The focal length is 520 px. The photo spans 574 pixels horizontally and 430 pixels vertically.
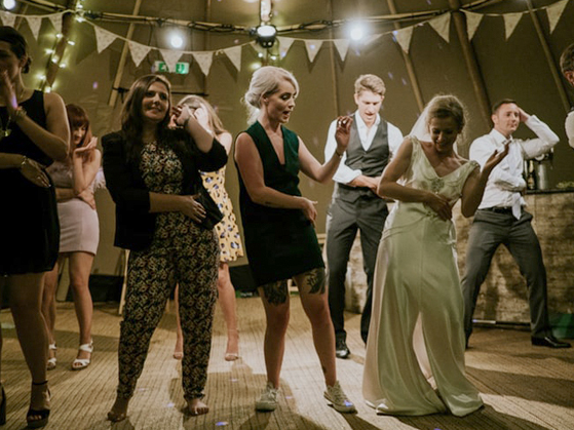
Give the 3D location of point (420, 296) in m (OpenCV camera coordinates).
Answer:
(0.55, 0.33, 2.16)

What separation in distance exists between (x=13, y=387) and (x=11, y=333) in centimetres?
161

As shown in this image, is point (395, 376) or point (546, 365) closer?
point (395, 376)

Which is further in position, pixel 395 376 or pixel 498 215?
pixel 498 215

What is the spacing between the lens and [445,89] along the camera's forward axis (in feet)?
18.8

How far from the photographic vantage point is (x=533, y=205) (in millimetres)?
3803

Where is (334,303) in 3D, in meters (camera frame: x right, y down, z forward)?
(0.28, 0.53, 3.15)

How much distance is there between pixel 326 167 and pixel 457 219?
225 centimetres

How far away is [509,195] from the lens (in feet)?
11.0

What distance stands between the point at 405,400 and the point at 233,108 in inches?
180

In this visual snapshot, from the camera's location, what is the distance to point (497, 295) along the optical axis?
390cm

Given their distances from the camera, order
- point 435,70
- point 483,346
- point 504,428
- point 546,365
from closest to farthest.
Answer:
point 504,428 → point 546,365 → point 483,346 → point 435,70

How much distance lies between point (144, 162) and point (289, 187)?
0.58 m

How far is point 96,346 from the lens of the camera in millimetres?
3473

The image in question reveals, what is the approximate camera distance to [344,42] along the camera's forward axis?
575 cm

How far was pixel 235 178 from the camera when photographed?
6.06 metres

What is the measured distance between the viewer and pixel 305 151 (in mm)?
2336

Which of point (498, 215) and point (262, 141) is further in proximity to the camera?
point (498, 215)

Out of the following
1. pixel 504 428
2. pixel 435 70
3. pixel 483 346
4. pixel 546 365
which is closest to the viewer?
pixel 504 428

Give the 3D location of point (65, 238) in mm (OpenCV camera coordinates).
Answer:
(-1241, 132, 2909)

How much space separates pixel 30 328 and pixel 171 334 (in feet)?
6.77

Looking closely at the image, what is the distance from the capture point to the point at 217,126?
119 inches

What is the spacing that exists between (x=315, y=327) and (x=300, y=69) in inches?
177
